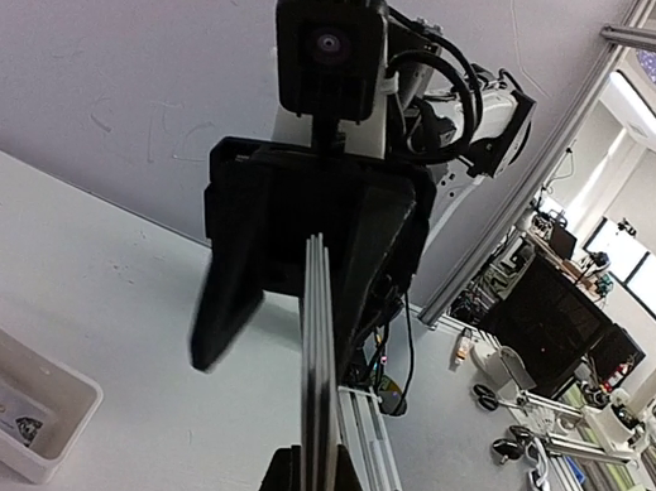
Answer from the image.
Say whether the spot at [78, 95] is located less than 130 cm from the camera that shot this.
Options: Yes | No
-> Yes
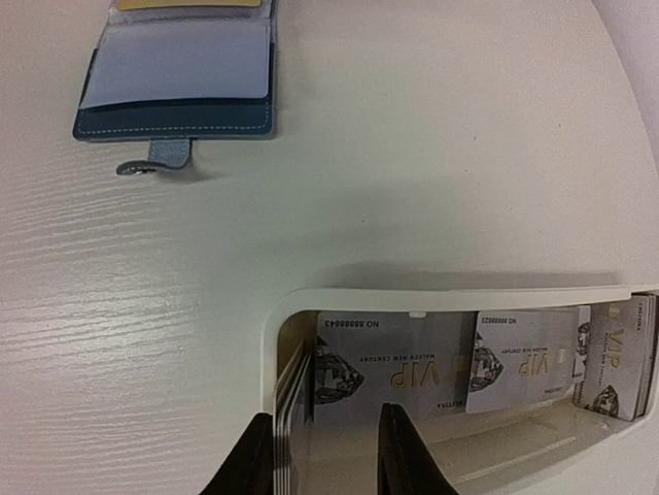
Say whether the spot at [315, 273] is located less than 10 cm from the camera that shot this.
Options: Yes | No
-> No
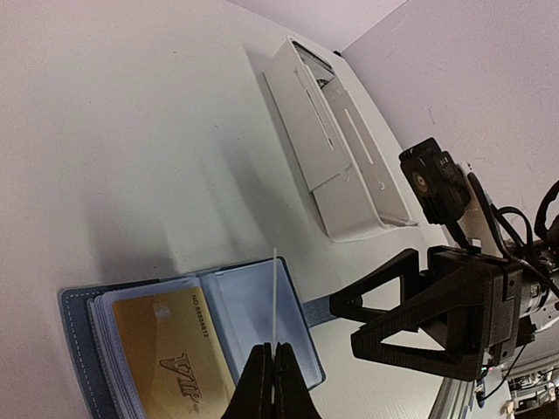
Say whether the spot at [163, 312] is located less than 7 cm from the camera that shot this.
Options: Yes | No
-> No
